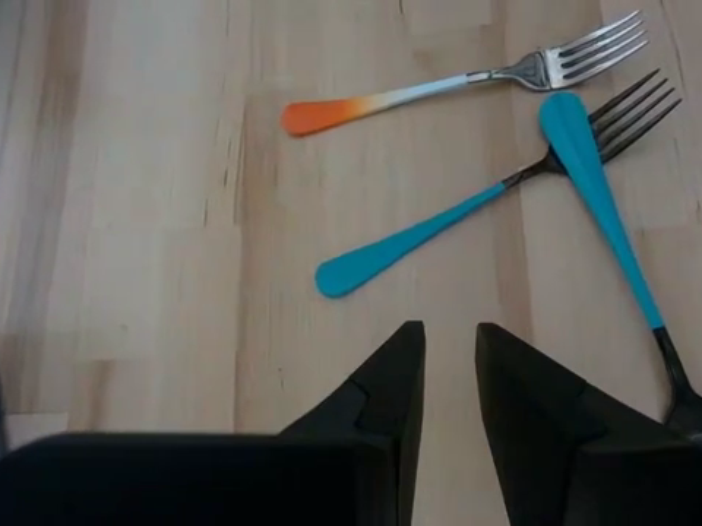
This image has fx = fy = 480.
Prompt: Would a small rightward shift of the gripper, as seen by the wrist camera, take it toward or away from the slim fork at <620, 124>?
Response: toward

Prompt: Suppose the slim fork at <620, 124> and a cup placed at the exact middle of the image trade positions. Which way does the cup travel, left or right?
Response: right

